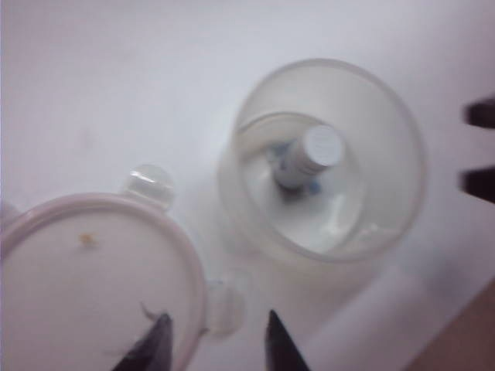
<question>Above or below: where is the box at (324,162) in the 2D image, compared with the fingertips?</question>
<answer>above</answer>
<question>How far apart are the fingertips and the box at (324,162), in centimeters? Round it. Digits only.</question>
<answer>18</answer>
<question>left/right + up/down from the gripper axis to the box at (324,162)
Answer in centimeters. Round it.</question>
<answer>right by 6, down by 3</answer>
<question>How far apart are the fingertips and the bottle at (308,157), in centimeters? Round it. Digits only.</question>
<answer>18</answer>
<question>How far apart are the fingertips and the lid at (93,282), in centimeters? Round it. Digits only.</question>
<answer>19</answer>
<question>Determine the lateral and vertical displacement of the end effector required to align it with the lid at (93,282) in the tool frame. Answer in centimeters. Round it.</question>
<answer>left by 11, down by 10</answer>
